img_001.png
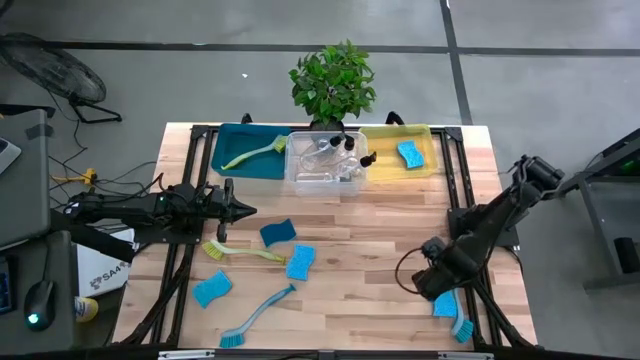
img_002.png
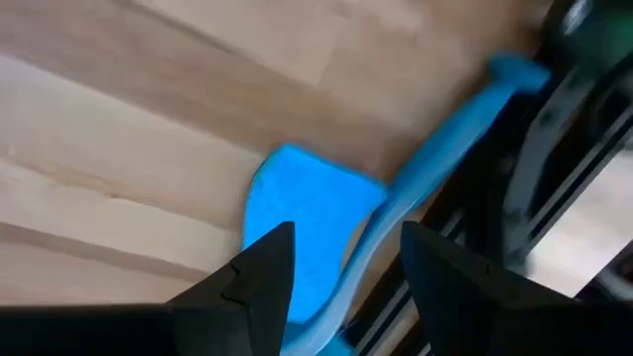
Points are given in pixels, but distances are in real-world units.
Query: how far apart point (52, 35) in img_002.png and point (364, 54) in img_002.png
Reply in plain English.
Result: Just about 14.8 centimeters.
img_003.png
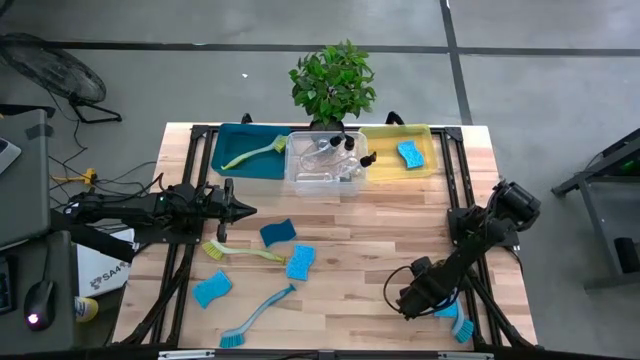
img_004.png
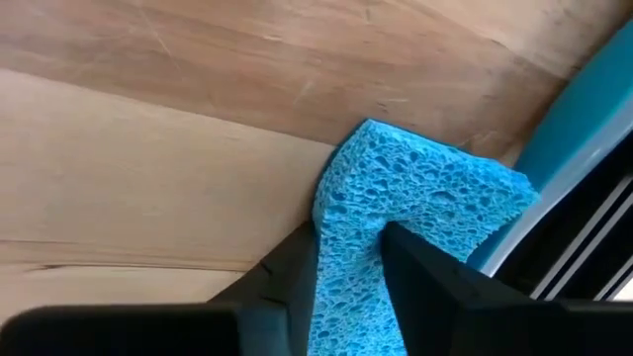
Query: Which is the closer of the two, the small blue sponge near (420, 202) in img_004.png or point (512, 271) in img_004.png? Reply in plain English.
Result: Going with the small blue sponge near (420, 202) in img_004.png.
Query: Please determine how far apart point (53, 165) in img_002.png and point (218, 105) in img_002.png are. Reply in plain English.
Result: 9.5 centimeters
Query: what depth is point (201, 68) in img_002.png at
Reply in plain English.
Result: 16.2 centimeters or so.
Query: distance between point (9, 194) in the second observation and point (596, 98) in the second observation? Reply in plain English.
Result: Roughly 32.3 centimeters in a straight line.
